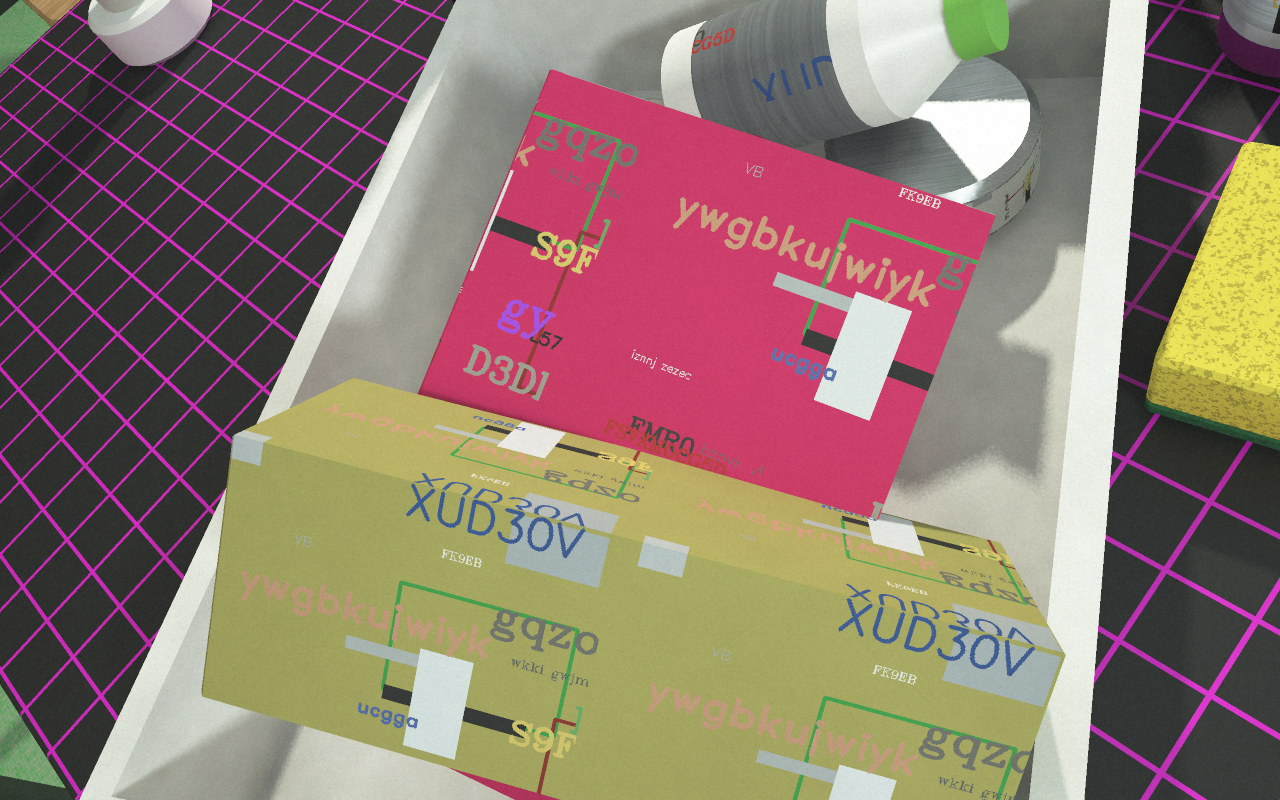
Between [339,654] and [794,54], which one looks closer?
[339,654]

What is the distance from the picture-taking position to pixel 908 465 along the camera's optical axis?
0.375m

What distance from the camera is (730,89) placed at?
0.390 metres

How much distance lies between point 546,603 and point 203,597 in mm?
177

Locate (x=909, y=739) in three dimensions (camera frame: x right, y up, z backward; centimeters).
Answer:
(6.4, -8.0, -23.7)

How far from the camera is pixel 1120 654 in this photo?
0.325 meters

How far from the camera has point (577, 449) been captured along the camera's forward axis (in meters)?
0.291

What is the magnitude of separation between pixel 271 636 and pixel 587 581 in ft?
0.276

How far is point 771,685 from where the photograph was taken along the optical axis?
239mm

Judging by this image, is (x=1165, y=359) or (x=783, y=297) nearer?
(x=783, y=297)

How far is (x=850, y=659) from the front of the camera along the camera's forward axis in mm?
234

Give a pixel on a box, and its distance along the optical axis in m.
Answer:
(610, 616), 0.241 m

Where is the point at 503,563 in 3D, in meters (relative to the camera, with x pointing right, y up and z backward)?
(-0.033, -0.039, -0.241)

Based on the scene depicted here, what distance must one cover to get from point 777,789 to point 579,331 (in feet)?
0.470

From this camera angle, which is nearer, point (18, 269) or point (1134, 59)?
point (1134, 59)

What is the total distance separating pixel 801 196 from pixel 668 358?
0.208ft

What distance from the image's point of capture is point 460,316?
31.7cm

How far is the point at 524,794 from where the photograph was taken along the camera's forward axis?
0.978 feet
